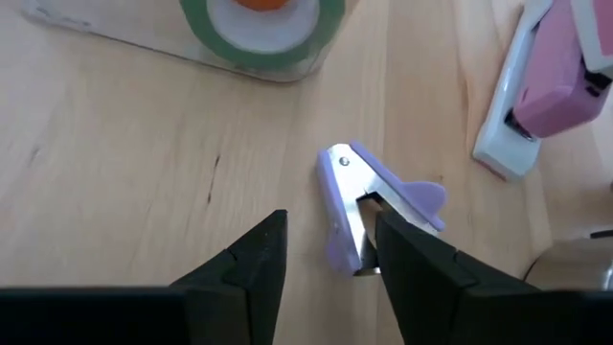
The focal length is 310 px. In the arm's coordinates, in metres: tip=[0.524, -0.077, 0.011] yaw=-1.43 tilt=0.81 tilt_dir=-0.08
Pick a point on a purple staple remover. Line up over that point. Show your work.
Purple staple remover: pixel (356, 178)
Going straight down, the gripper lands at: (320, 235)
Offset right in the picture ≈ 0.012 m
Offset up in the picture ≈ 0.020 m
Picture right, in the arm's axes = (cos(yaw), sin(yaw)) = (cos(-1.43), sin(-1.43)) = (0.140, -0.990)
Picture up, in the arm's axes = (-sin(yaw), cos(yaw)) = (0.990, 0.140)
Move = offset right · picture right + offset up · picture up = 0.012 · (0.140, -0.990) + 0.020 · (0.990, 0.140) = (0.021, -0.009) m
Target = tip + move = (0.524, -0.077) + (0.021, -0.009) = (0.545, -0.086) m
Length of the move = √(0.021² + (-0.009)²) = 0.023 m
Lined up to begin with (within 0.02 m)? 0.023 ≥ 0.02, so no
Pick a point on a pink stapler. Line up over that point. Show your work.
Pink stapler: pixel (552, 89)
Going straight down, the gripper lands at: (320, 235)
Offset right in the picture ≈ 0.097 m
Offset up in the picture ≈ 0.061 m
Picture right, in the arm's axes = (cos(yaw), sin(yaw)) = (cos(-1.43), sin(-1.43)) = (0.140, -0.990)
Picture up, in the arm's axes = (-sin(yaw), cos(yaw)) = (0.990, 0.140)
Move = offset right · picture right + offset up · picture up = 0.097 · (0.140, -0.990) + 0.061 · (0.990, 0.140) = (0.074, -0.087) m
Target = tip + move = (0.524, -0.077) + (0.074, -0.087) = (0.598, -0.164) m
Length of the move = √(0.074² + (-0.087)²) = 0.114 m
Lined up to begin with (within 0.02 m)? 0.114 ≥ 0.02, so no
